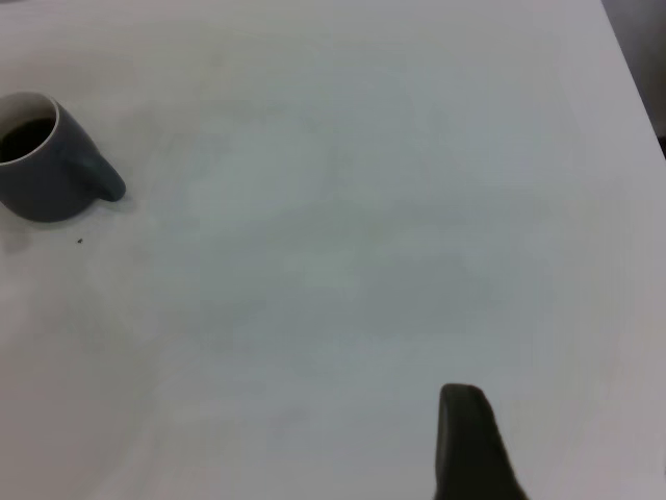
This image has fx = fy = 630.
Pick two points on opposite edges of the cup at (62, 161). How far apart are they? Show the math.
Real span ≈ 10.2 cm
Edges: (62, 107), (62, 220)
Apparent span = 220 − 107 = 113 px
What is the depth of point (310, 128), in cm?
60.8
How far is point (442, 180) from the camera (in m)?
0.568
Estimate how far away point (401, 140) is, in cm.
59.3
